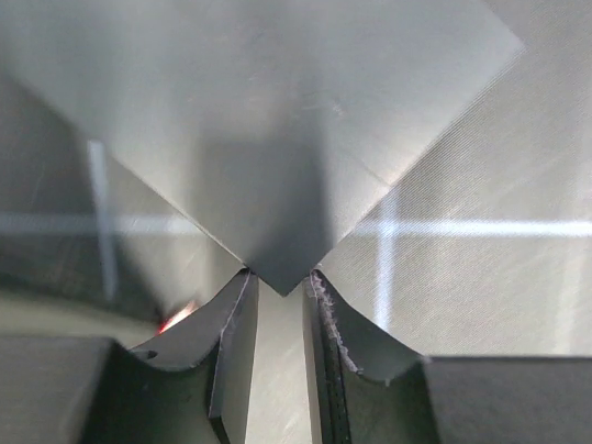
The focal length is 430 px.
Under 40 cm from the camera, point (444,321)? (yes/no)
Yes.

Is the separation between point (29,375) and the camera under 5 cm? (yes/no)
Yes.

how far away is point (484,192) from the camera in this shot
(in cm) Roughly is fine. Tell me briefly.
Close to 15 cm.

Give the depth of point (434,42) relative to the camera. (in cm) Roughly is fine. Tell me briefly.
Depth: 14 cm.

